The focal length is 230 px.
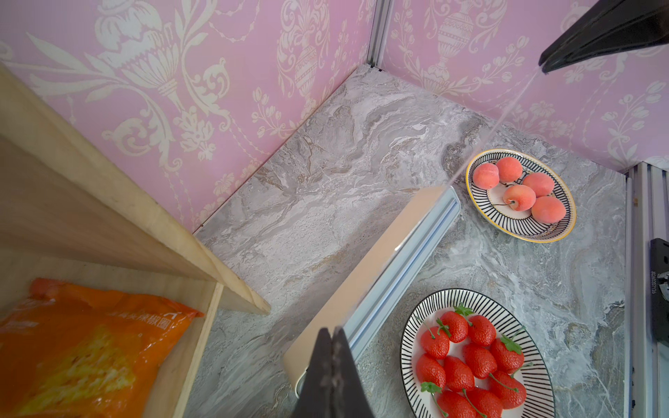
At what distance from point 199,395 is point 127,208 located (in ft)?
1.143

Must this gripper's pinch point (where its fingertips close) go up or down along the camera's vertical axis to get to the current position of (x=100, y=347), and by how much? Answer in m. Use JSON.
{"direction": "down", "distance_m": 0.025}

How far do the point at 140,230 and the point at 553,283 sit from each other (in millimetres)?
590

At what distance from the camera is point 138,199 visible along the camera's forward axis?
109 mm

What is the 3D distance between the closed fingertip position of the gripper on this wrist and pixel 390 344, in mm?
324

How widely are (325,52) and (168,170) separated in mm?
414

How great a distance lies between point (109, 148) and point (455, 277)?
21.02 inches

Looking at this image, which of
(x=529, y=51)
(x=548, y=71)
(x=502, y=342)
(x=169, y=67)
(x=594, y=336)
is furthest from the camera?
(x=529, y=51)

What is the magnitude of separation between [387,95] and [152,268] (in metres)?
0.644

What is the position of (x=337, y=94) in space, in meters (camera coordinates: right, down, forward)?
(0.015, -0.286, 0.645)

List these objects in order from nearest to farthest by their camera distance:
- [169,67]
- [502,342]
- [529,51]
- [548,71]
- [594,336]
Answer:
[548,71], [169,67], [502,342], [594,336], [529,51]

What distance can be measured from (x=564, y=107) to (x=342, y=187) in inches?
23.38

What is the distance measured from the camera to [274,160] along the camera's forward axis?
0.530m

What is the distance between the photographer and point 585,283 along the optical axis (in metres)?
0.421

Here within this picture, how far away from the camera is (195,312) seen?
0.542 feet

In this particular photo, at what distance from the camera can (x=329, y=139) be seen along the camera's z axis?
1.857 ft

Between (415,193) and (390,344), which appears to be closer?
(390,344)

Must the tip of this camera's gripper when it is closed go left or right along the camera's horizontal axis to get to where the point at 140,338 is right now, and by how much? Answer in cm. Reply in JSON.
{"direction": "left", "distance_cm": 11.6}

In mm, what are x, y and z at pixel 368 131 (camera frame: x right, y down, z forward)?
(92, -170, 583)

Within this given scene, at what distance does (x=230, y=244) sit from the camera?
1.425 ft

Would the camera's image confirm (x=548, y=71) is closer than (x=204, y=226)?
Yes

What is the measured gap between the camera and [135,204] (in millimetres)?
108

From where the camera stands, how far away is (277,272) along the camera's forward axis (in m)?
0.412

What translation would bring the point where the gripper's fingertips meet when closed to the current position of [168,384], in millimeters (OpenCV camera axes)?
(-113, 65, 66)

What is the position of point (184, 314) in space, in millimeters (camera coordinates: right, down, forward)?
(-100, 70, 160)

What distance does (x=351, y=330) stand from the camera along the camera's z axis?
25.6 cm

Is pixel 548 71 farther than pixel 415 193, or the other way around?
pixel 415 193
